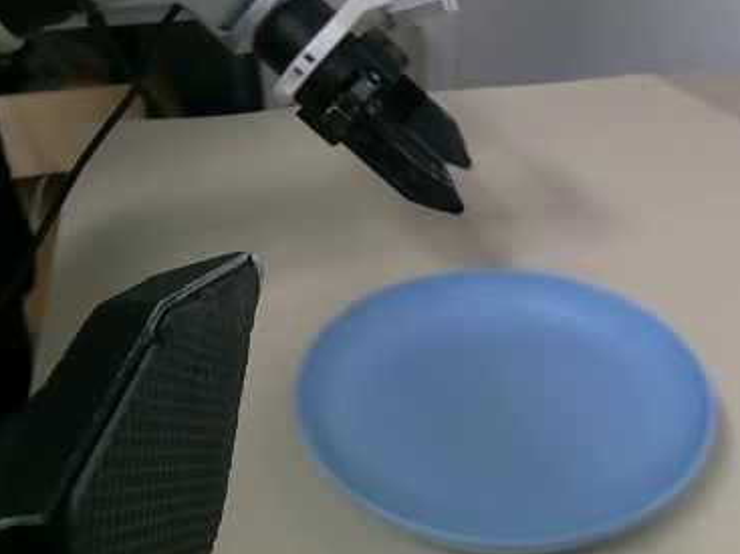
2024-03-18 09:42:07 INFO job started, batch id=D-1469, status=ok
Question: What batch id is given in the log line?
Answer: The batch id is D-1469.

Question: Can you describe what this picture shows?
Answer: A round blue plate sits on a pale table, with a black gripper finger close to the camera and another robot gripper reaching in from the top.

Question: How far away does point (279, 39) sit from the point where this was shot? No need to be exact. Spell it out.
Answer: Forty-two centimetres

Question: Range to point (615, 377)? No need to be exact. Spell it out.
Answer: Thirty-seven centimetres

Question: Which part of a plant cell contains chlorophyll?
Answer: The chloroplasts

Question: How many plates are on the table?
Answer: There is one plate on the table.

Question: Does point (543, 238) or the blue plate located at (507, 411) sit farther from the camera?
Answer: Point (543, 238)

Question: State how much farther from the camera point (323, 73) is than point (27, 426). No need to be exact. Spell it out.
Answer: Thirty-four centimetres

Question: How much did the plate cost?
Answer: I can't tell the plate's price from the photo.

